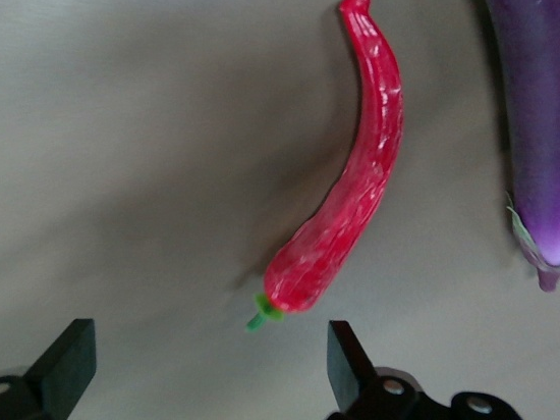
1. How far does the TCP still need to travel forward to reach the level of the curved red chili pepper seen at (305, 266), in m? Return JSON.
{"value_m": 0.038}
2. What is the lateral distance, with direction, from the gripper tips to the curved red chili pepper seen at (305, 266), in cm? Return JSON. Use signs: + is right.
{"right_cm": 4.5}
